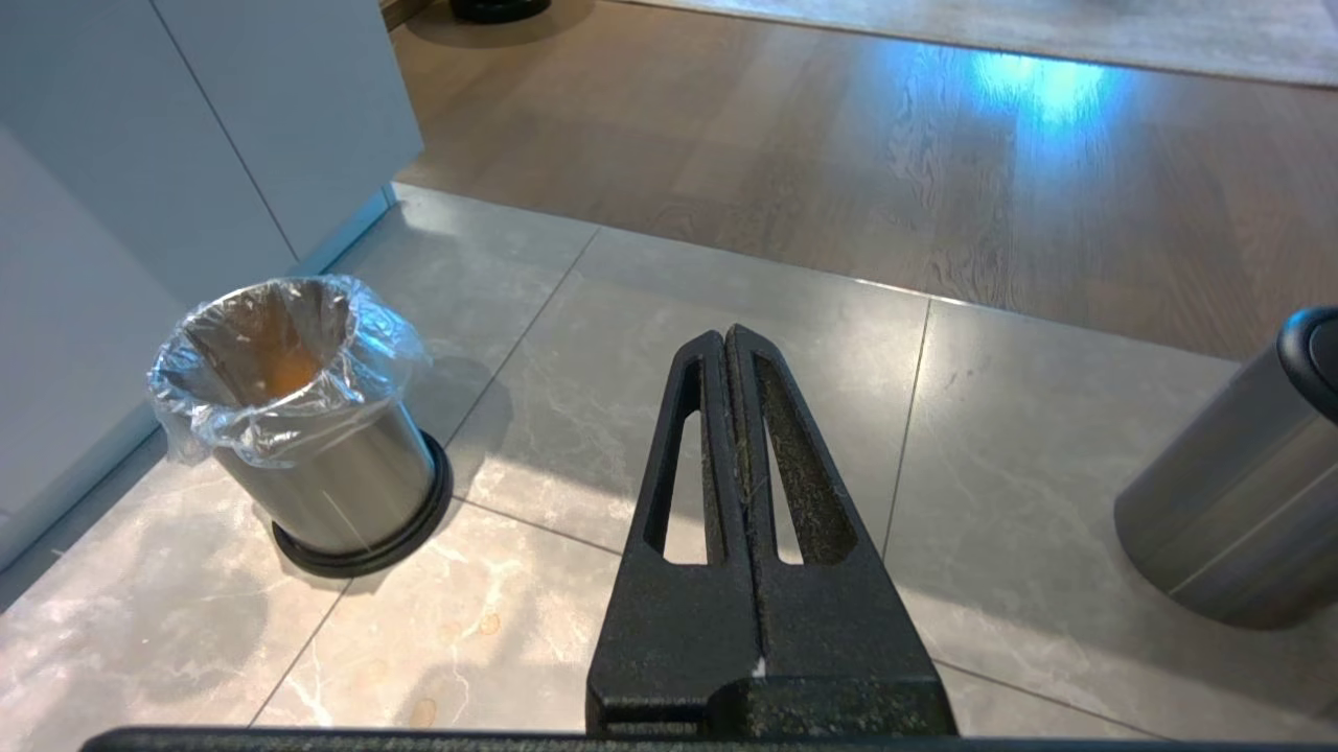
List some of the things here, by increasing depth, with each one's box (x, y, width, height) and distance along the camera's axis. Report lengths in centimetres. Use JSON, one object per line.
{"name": "metal trash can", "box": [1114, 308, 224, 321], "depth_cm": 65.9}
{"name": "clear plastic bag", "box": [148, 276, 283, 192], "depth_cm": 76.0}
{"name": "metal trash can", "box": [148, 276, 304, 302], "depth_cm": 77.4}
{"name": "white cabinet", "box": [0, 0, 294, 564], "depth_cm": 77.6}
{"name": "black round base", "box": [272, 431, 181, 148], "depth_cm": 79.9}
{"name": "white cabinet", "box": [155, 0, 266, 257], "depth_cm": 95.1}

